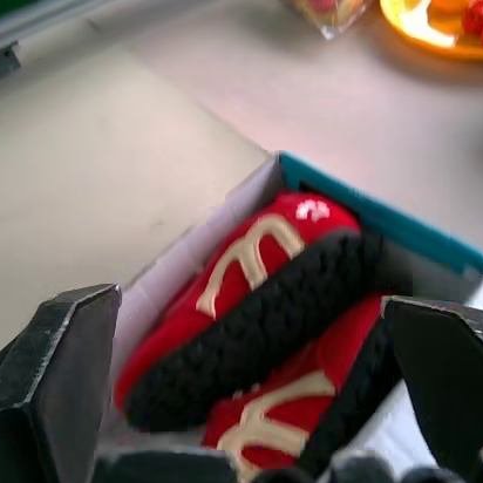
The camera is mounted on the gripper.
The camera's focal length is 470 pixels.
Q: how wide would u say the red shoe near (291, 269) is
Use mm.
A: 66 mm.
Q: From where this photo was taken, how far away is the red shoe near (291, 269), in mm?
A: 228 mm.
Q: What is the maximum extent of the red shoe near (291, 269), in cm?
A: 15.6 cm.
